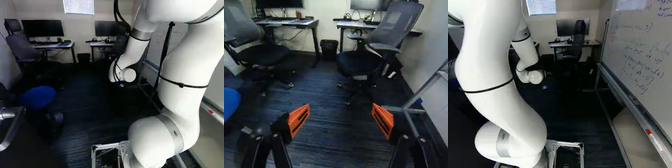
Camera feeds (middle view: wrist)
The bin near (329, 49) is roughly 31.7 cm across.
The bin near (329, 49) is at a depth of 175.5 cm.
